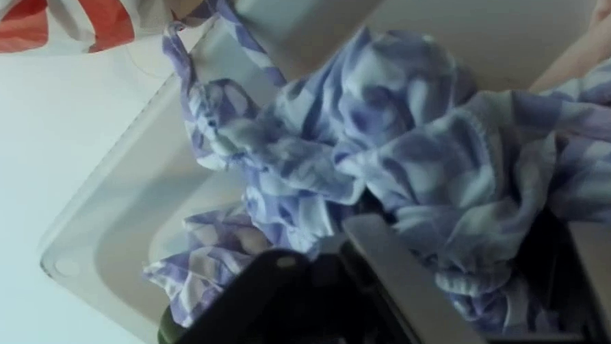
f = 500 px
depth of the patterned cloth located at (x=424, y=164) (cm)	12
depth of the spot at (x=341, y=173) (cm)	14
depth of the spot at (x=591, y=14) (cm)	19
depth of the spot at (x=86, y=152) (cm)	44
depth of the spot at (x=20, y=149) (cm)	46
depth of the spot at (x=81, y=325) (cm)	56
